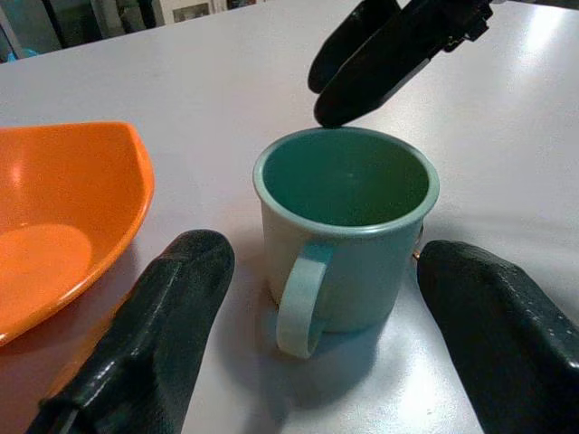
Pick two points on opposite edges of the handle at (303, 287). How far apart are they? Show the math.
Real size ≈ 4.5 cm
Edge pixels: (291, 354), (312, 245)
Size in the image = √((312 − 291)² + (354 − 245)²) = 111 px
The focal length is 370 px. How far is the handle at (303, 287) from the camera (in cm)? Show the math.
Depth = focal length × real size ÷ size in the image = 370 × 4.5 ÷ 111 = 15.0 cm
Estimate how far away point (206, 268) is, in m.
0.083
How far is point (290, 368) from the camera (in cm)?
17.7
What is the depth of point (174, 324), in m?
0.065
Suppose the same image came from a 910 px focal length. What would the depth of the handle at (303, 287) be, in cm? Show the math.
Depth = focal length × real size ÷ size in the image = 910 × 4.5 ÷ 111 = 36.9 cm
